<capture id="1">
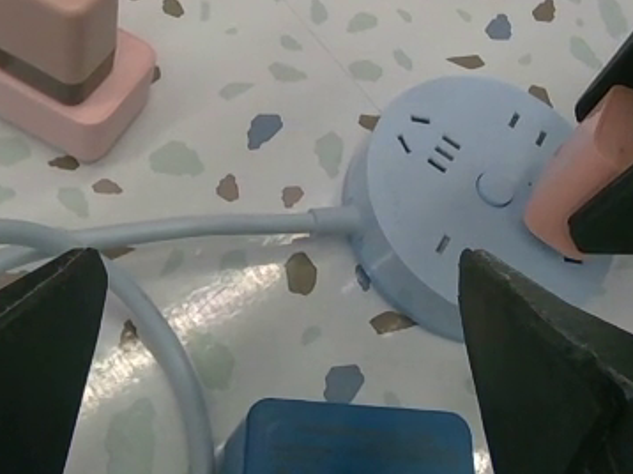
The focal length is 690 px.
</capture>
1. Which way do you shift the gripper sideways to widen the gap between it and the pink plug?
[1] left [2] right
[1] left
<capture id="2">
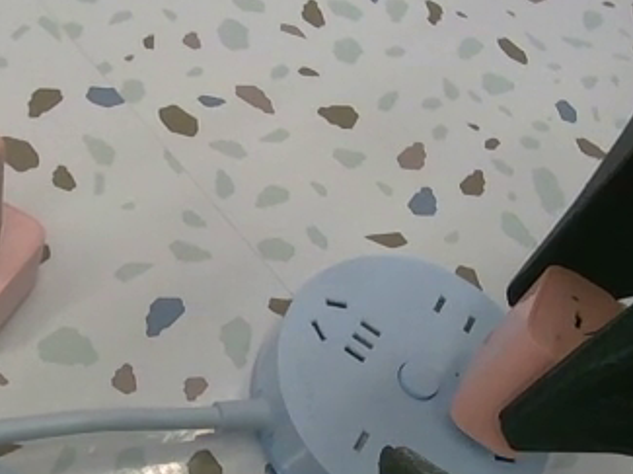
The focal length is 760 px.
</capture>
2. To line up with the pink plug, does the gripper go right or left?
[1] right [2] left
[1] right
